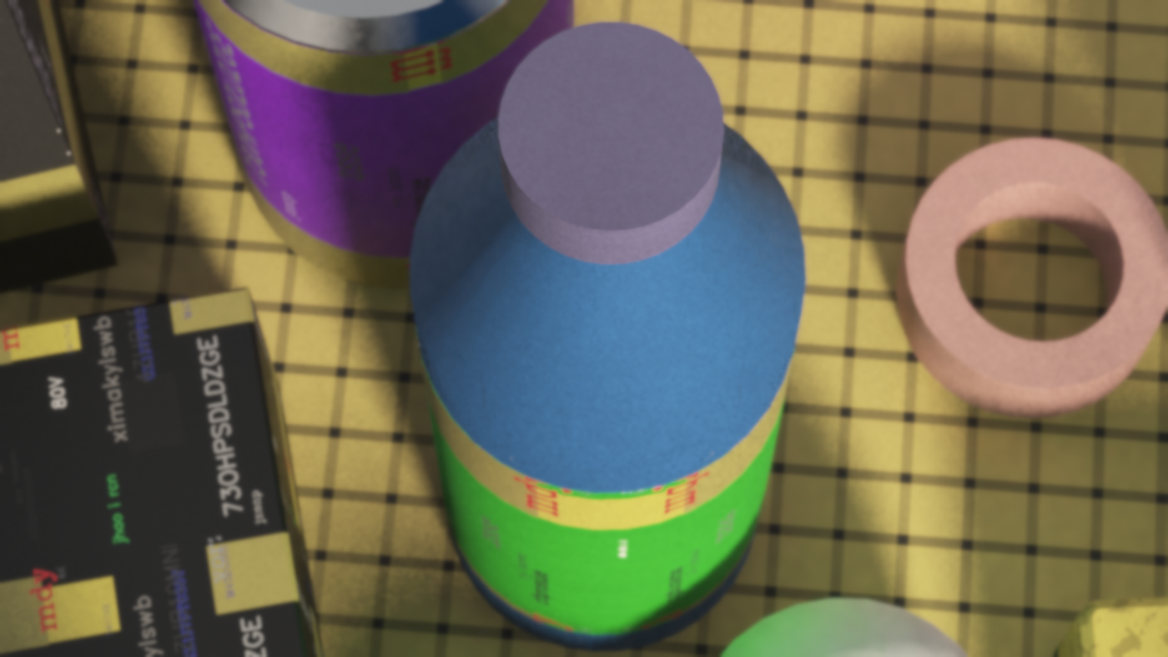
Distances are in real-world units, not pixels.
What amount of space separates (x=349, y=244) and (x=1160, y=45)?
170 millimetres

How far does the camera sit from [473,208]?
1.430 ft

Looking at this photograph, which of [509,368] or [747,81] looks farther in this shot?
[747,81]

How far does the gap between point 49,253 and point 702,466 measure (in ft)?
0.556

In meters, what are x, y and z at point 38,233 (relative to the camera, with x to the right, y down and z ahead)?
(-0.102, -0.018, 0.569)

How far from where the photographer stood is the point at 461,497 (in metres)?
0.513

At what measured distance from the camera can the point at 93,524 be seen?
1.688ft

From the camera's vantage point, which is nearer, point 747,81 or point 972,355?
point 972,355

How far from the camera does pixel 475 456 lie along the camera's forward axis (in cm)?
47.5

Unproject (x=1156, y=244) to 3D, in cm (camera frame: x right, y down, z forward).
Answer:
(10.8, -1.6, 57.6)

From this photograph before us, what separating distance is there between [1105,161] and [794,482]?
8.5cm

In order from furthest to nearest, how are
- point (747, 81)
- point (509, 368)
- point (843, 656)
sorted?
point (747, 81)
point (843, 656)
point (509, 368)

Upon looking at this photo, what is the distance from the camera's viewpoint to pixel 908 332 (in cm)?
58.7

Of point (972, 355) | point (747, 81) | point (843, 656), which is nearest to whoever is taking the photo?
point (843, 656)

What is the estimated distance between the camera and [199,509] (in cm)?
51.5

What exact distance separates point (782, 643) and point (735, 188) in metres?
0.115

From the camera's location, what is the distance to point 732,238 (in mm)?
431

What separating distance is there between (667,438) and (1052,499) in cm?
15.5

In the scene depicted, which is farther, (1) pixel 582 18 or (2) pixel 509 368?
(1) pixel 582 18

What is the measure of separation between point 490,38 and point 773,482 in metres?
0.128

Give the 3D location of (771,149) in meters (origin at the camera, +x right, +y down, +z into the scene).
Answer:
(0.037, -0.035, 0.603)

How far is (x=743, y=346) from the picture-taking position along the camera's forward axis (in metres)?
0.443

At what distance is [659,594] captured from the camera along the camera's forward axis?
0.533 meters
